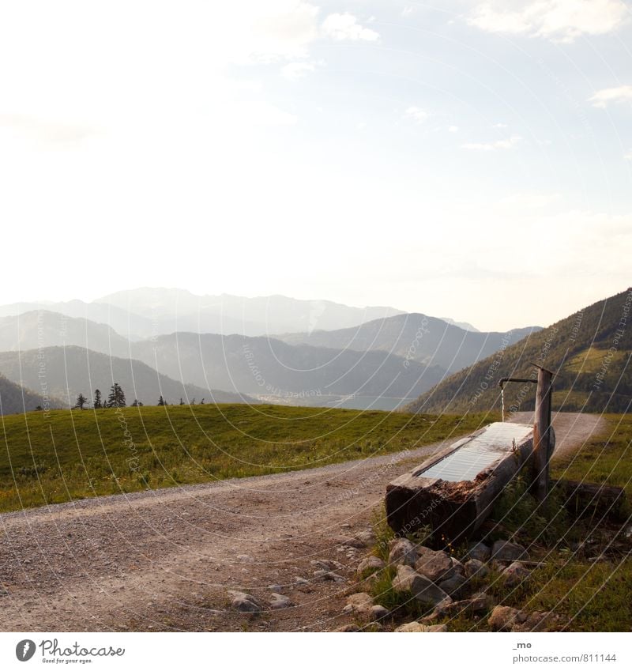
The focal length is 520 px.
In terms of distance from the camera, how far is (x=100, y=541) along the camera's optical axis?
39.3 ft

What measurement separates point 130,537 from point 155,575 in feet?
9.03

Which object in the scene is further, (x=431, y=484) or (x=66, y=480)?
(x=66, y=480)

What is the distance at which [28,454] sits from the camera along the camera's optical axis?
3444cm

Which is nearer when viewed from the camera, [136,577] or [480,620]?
[480,620]

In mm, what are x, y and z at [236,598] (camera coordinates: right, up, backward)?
(-1365, -4522, -9016)

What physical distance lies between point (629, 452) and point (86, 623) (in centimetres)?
2189

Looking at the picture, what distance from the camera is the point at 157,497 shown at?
17.4 m

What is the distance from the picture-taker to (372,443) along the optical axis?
3130cm

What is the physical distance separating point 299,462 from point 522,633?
1896 cm

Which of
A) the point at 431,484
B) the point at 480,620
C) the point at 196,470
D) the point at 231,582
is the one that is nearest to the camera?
the point at 480,620

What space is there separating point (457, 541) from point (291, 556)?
3.66 meters

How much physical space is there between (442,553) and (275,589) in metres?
3.21

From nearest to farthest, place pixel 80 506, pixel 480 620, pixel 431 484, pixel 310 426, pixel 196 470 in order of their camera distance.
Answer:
pixel 480 620 → pixel 431 484 → pixel 80 506 → pixel 196 470 → pixel 310 426

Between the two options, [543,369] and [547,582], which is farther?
[543,369]

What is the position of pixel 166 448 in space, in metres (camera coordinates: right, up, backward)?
(-9.55, -7.20, -33.44)

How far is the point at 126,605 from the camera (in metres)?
8.69

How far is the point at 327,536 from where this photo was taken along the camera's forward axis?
1321 centimetres

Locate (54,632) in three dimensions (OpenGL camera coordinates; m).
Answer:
(-3.66, -4.15, -7.33)

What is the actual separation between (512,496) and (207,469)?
14783mm

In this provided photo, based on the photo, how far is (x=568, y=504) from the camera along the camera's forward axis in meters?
14.2

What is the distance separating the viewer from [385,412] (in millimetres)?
46438

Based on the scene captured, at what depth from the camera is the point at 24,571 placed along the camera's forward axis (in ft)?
32.4
